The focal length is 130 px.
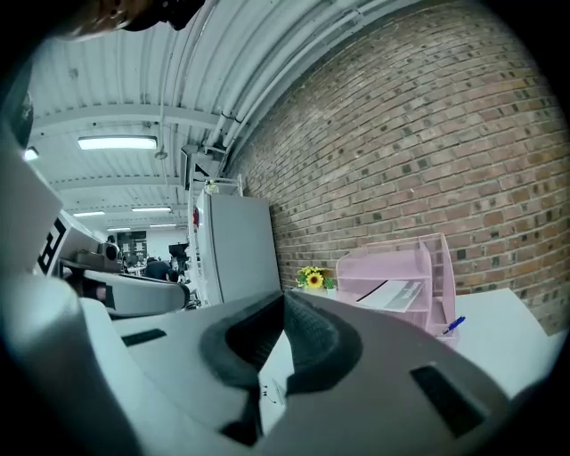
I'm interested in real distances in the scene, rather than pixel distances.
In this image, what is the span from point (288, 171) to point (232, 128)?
3.324 ft

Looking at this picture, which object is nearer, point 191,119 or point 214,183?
point 214,183

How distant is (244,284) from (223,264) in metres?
0.212

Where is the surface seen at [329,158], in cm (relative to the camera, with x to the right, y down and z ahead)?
(28.2, -40.6, 76.2)

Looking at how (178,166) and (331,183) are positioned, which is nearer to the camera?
(331,183)

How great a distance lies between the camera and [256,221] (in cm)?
104.2

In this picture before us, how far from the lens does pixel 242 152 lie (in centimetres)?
173.4

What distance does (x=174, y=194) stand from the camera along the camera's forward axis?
3.200 metres

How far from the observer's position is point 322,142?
0.780 metres

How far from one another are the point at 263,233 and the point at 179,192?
374.8cm

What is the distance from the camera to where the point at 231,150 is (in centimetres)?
213.0

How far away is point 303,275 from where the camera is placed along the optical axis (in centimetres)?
83.8

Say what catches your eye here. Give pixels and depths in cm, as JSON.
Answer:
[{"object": "organizer", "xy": [405, 264], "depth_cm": 28.5}, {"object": "notebook", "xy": [397, 293], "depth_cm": 27.4}]

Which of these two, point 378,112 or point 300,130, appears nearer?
point 378,112

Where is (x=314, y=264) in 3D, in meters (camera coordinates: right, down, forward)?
(0.213, 0.271, 0.886)

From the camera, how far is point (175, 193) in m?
3.191

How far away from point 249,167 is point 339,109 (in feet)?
3.895

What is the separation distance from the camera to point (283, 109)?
104.4 cm
